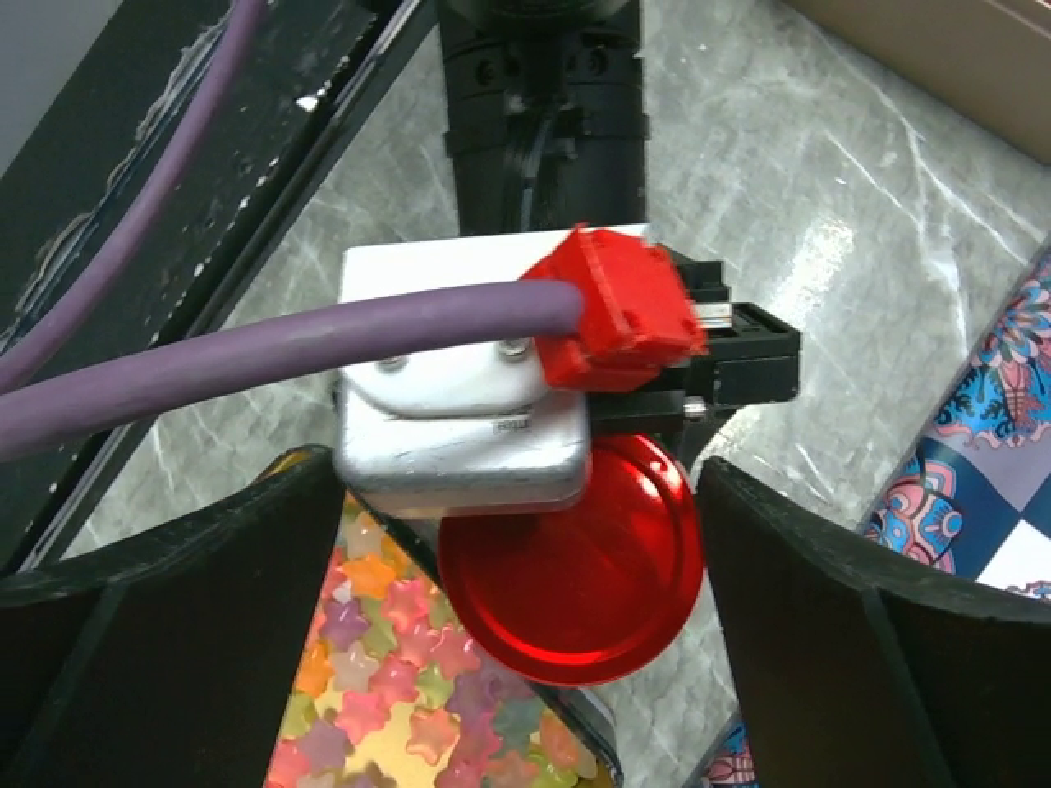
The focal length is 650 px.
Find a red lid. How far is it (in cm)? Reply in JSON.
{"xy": [575, 595], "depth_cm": 14.5}
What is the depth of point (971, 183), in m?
0.28
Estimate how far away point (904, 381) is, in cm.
27.3
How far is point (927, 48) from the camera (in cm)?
27.0
